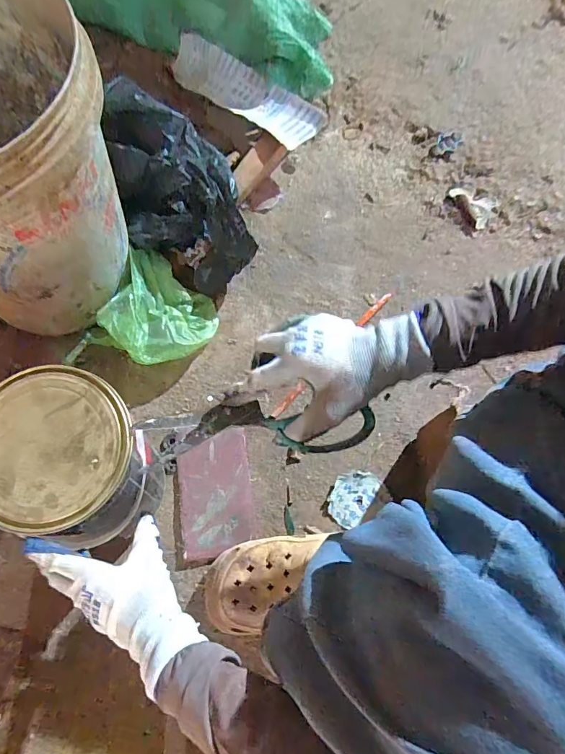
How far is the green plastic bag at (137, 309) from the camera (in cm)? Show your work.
Opposite edges: (139, 249), (72, 364)
Physical size ≈ 20.9 cm
Apparent size = sqrt((139 - 72)^2 + (364 - 249)^2) = 133 px
Focal length ≈ 420 px
Depth = focal length * physical size / apparent size = 420 * 20.9 / 133 = 66.0 cm
